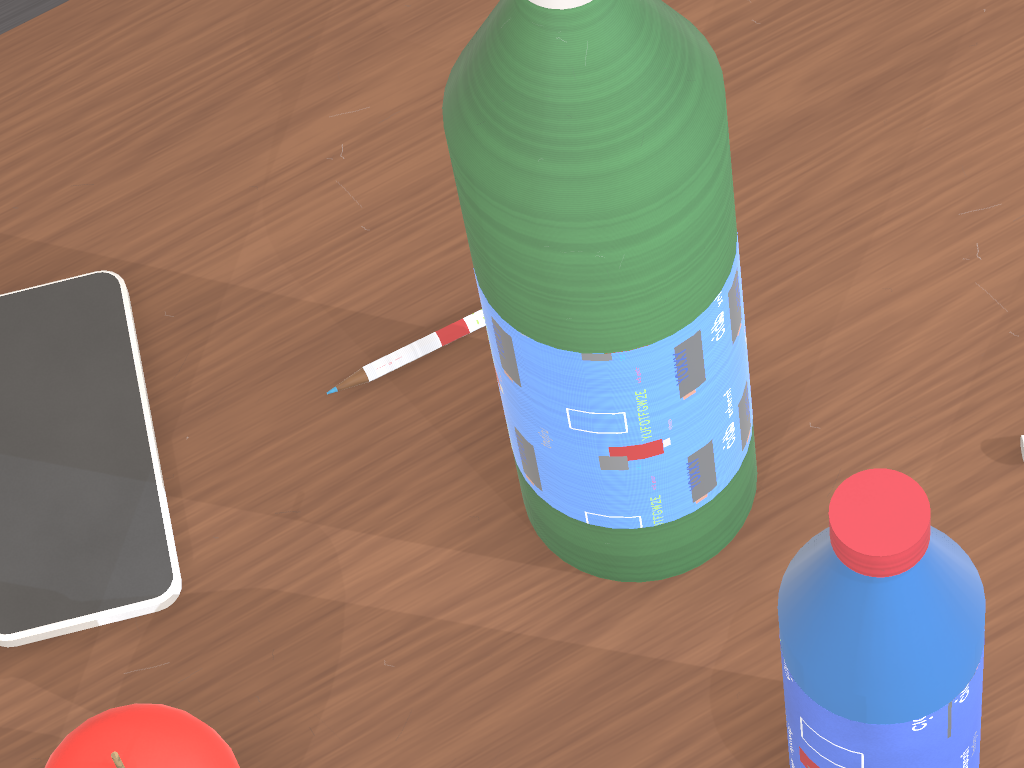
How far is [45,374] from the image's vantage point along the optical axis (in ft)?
3.918

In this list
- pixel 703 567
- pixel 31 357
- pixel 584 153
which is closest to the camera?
pixel 584 153

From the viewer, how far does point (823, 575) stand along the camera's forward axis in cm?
93.7

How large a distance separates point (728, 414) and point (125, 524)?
0.241 metres

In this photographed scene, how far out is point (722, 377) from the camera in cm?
104.2

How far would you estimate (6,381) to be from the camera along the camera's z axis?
119.4 cm

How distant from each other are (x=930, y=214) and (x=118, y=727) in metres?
0.380

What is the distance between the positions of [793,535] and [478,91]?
27.0 cm

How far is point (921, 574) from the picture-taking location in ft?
3.038

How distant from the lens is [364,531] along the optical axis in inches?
45.30

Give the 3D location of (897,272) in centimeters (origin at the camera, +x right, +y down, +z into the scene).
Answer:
(14.8, -4.3, 118.6)

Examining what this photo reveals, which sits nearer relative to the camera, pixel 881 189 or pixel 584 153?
pixel 584 153

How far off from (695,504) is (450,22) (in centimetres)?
28.2

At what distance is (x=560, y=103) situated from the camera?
913mm

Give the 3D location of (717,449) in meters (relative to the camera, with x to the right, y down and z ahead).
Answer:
(0.072, 0.023, 1.073)

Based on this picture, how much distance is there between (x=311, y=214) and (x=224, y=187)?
4.0cm

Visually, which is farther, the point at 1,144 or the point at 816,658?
the point at 1,144

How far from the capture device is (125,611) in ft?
3.726

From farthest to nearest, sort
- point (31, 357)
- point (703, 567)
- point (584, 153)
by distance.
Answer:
point (31, 357)
point (703, 567)
point (584, 153)

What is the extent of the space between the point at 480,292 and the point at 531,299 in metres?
0.042

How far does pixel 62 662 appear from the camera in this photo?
1.135m

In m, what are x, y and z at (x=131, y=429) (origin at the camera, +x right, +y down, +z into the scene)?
(-0.145, 0.017, 1.176)

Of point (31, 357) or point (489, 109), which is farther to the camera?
point (31, 357)
